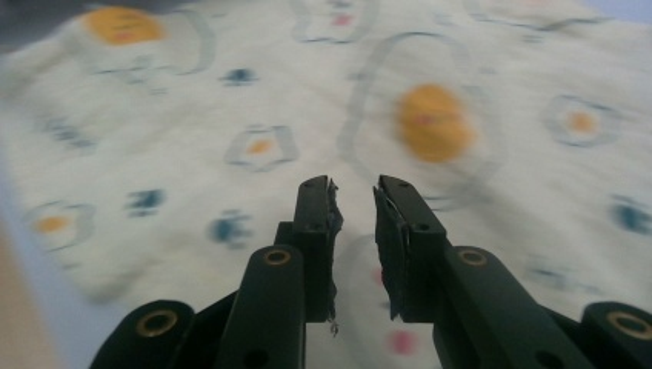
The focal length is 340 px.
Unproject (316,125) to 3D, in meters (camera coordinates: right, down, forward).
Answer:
(-0.005, -0.030, 0.170)

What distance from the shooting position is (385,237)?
0.090 metres

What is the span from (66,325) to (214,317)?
115 millimetres

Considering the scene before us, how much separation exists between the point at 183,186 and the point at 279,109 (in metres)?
0.061

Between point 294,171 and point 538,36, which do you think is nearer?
point 294,171

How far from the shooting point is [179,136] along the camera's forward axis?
172 millimetres

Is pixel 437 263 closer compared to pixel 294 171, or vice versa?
pixel 437 263

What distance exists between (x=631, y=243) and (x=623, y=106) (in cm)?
7.3

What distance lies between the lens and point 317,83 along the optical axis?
0.183 metres

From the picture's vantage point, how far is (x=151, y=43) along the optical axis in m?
0.205

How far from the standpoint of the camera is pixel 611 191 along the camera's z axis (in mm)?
145

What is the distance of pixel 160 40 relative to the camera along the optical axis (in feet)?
0.676

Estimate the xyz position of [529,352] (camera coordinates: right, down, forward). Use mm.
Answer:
(28, 23, 46)

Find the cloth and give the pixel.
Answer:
(254, 93)

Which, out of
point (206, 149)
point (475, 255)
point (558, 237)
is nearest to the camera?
point (475, 255)

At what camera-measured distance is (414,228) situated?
0.245 ft

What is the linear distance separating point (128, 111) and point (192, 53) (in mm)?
51

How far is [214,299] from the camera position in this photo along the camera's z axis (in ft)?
0.440
